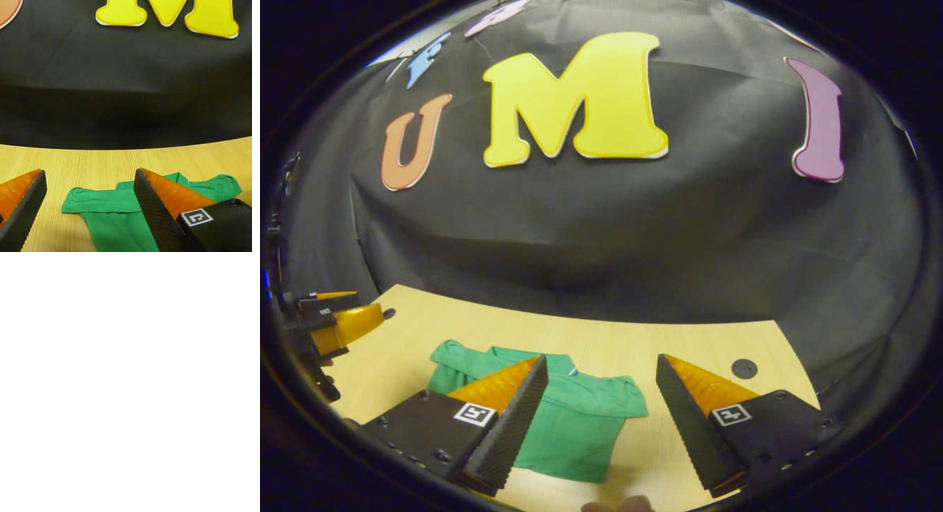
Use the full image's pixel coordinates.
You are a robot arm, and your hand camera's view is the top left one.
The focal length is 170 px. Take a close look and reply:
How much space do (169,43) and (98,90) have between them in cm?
18.5

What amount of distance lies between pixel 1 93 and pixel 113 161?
312 millimetres

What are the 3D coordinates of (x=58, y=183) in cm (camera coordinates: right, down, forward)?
(-12.9, 13.7, 29.8)

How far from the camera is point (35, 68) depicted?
0.264m

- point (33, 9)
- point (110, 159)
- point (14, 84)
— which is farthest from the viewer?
point (110, 159)

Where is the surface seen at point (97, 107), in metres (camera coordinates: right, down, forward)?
(-0.063, -0.045, 0.357)

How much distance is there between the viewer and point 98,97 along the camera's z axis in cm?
34.1

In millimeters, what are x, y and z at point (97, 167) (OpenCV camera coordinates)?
(-61, 106, 358)

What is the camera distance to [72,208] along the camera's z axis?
0.250 m

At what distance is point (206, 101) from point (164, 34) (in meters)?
0.230

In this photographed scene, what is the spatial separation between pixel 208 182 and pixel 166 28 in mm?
377

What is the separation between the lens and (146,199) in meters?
0.114

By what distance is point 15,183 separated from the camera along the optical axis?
9.8 centimetres

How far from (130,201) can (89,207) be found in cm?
7.6

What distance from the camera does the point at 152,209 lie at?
4.02 inches

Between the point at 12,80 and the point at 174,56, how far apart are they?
0.341 metres

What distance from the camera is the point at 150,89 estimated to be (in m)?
0.353

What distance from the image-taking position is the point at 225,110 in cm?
45.0

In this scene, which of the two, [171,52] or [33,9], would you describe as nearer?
[33,9]

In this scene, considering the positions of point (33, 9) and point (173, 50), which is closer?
point (33, 9)

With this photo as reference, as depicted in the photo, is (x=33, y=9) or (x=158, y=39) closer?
(x=33, y=9)

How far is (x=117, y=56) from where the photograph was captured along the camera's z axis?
287 millimetres

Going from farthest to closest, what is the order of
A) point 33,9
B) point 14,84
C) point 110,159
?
point 110,159 > point 14,84 > point 33,9
